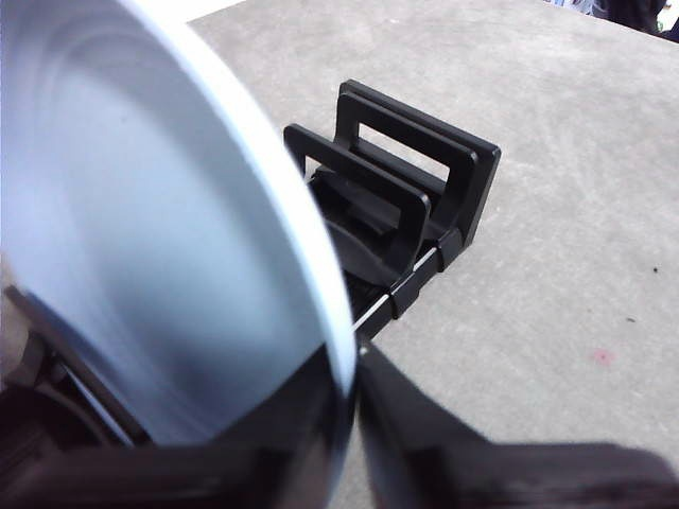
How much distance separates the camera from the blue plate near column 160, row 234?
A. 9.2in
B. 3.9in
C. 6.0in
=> C. 6.0in
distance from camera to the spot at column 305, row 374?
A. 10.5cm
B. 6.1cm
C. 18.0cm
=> A. 10.5cm
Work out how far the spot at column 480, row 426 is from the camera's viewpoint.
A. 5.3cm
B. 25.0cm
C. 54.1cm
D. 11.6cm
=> B. 25.0cm
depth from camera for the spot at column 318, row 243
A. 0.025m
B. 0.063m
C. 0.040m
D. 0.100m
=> D. 0.100m
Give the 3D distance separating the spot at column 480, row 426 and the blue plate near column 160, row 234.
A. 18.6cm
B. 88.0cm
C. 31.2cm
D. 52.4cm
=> A. 18.6cm
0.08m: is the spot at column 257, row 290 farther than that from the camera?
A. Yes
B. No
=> A. Yes
